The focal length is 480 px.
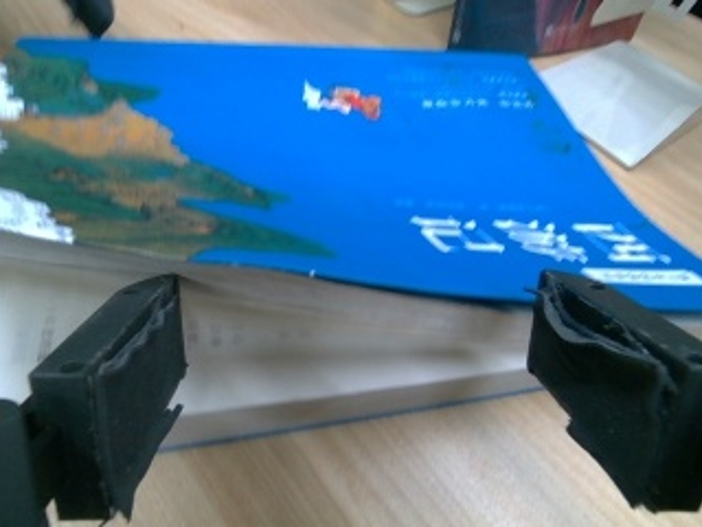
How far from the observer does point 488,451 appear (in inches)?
6.25

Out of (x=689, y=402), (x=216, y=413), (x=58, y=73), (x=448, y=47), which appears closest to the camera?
(x=689, y=402)

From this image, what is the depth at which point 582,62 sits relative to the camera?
1.083 ft

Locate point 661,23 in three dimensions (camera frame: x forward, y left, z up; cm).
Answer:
(40.2, -25.0, 19.4)

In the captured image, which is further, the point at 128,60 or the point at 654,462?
the point at 128,60

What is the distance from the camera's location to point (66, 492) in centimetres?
6.1

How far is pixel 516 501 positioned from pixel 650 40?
1.236 ft

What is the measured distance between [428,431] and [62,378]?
12.5 centimetres

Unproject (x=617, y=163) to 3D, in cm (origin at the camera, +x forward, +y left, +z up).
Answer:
(27.1, -14.6, 5.5)

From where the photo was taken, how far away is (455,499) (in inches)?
5.80

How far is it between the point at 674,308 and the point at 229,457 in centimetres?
13.2

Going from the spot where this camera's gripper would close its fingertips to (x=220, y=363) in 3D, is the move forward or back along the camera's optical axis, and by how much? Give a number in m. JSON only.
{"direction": "forward", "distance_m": 0.041}

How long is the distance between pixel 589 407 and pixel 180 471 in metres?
0.110

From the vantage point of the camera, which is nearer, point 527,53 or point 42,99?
point 42,99

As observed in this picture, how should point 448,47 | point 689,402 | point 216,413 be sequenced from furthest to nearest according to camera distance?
point 448,47 → point 216,413 → point 689,402

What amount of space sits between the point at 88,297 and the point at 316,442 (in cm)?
9.1

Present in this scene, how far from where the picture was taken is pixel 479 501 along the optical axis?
14.9 cm

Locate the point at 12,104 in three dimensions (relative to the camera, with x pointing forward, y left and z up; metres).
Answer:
(0.159, 0.120, 0.057)

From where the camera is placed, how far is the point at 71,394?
5.8cm

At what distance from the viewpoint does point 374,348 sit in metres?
0.169

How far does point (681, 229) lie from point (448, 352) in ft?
0.515

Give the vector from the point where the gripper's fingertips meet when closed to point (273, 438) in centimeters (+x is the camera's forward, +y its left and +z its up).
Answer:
(3.3, 2.5, -4.5)

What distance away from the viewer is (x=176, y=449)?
0.138 m

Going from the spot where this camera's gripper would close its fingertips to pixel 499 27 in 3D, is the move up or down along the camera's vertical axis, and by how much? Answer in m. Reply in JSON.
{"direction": "up", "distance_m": 0.152}

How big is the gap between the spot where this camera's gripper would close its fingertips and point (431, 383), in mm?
70

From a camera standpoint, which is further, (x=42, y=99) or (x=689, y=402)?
(x=42, y=99)

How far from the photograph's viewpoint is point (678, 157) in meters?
0.288
